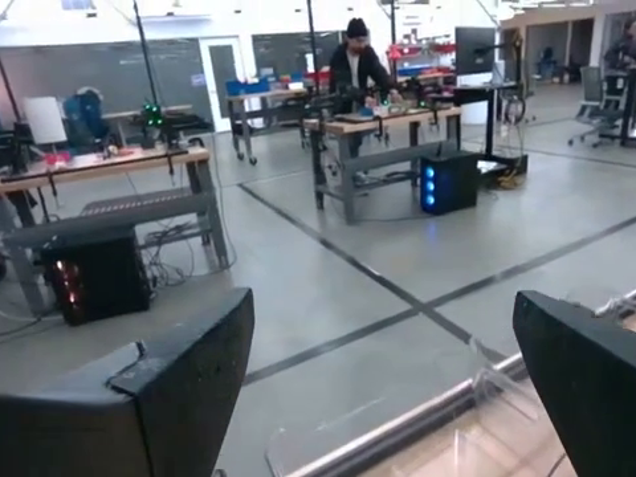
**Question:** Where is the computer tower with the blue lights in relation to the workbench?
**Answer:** The computer tower with blue lights is on the floor next to the workbench.

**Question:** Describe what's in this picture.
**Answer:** A robot gripper's two dark fingers frame a large workshop with a grey floor, workbenches, computers and someone in a dark beanie working at a bench.

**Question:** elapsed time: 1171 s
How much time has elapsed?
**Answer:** 1171 seconds

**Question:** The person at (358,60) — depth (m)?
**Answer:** 3.3 m

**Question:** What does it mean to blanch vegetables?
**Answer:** Boil them briefly, then cool them in ice water

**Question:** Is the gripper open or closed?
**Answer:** It's open

